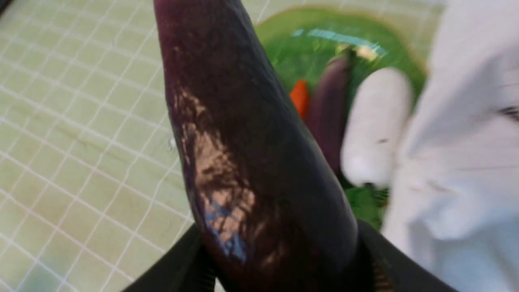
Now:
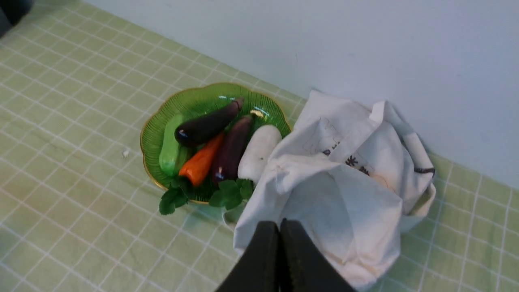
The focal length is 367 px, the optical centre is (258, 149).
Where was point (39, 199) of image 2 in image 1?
[75, 222]
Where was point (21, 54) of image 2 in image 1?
[29, 15]
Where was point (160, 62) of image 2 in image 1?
out of view
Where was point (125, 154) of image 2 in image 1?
[172, 144]
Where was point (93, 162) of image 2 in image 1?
[134, 161]
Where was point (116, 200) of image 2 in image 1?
[170, 217]
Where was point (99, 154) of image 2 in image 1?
[139, 148]
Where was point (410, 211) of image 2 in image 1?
out of view
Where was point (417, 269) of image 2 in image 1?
out of view
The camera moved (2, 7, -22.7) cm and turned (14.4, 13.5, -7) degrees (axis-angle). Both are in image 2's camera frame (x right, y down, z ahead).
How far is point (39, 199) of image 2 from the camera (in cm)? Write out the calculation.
Same point in image 1: (75, 222)
Lens distortion: small
Corrected for the turn = (75, 222) rotated by (-14.4, -13.5, 7) degrees = (-91, 313)
Shift in x = -91 - 39 = -130 px
Pixels from centre = -91 - 258 = -349 px
Depth = (focal length * move right - pixels from centre * move ahead) / shift = (367 * 2 - (-349) * (-22.7)) / (-130) = (734 - 7922.3) / (-130) = -7188.3 / (-130) = 55.3 cm
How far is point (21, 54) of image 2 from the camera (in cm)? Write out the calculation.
Same point in image 1: (29, 15)
Lens distortion: small
Corrected for the turn = (29, 15) rotated by (-14.4, -13.5, 7) degrees = (-74, 63)
Shift in x = -74 - 21 = -95 px
Pixels from centre = -74 - 258 = -332 px
Depth = (focal length * move right - pixels from centre * move ahead) / shift = (367 * 2 - (-332) * (-22.7)) / (-95) = (734 - 7536.4) / (-95) = -6802.4 / (-95) = 71.6 cm
